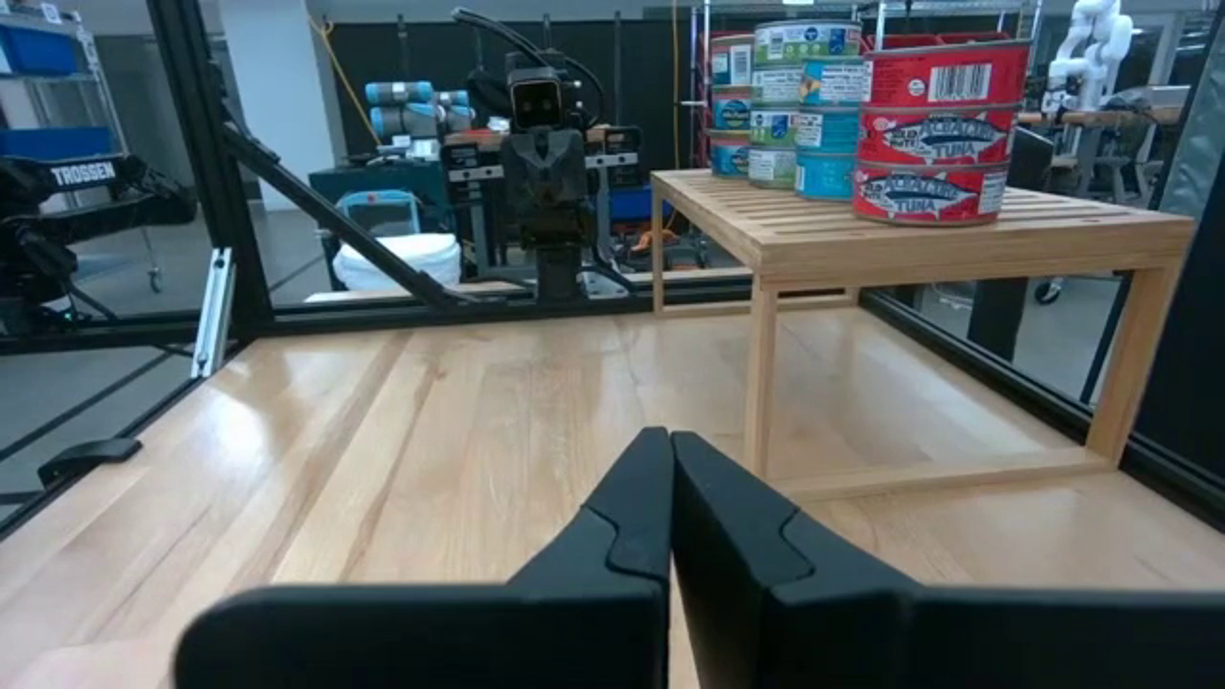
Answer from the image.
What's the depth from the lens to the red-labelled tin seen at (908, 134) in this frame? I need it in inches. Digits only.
13.4
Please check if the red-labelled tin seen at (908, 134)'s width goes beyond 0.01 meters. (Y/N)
Y
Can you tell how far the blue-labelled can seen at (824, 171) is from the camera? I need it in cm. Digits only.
44.2
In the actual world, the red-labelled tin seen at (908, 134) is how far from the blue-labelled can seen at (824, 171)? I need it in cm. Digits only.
10.2
